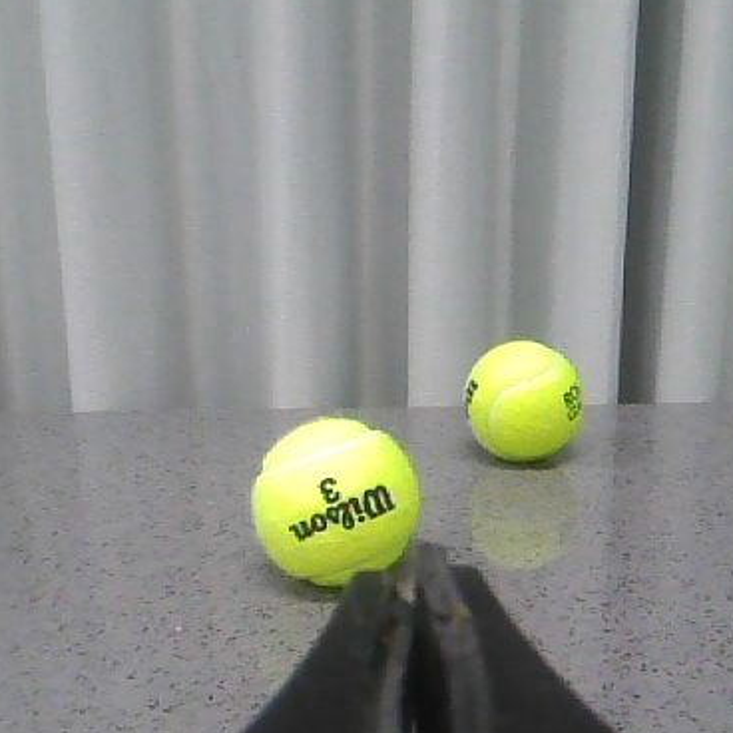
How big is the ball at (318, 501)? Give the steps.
Real size ≈ 6.7 cm
Edges: (251, 501), (419, 501)
Apparent size = 419 − 251 = 168 px
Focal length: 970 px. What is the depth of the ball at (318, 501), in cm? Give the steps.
Depth = focal length × real size ÷ apparent size = 970 × 6.7 ÷ 168 = 38.7 cm
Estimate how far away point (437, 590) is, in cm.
11.2
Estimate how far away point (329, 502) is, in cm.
37.1
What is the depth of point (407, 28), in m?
0.63
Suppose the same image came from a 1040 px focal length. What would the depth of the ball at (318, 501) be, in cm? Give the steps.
Depth = focal length × real size ÷ apparent size = 1040 × 6.7 ÷ 168 = 41.5 cm
